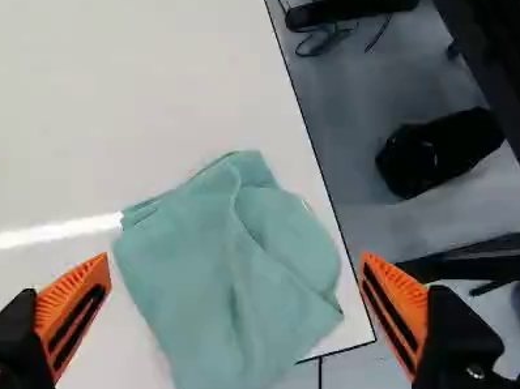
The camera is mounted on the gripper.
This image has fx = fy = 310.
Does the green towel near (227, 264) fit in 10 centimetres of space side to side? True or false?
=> False.
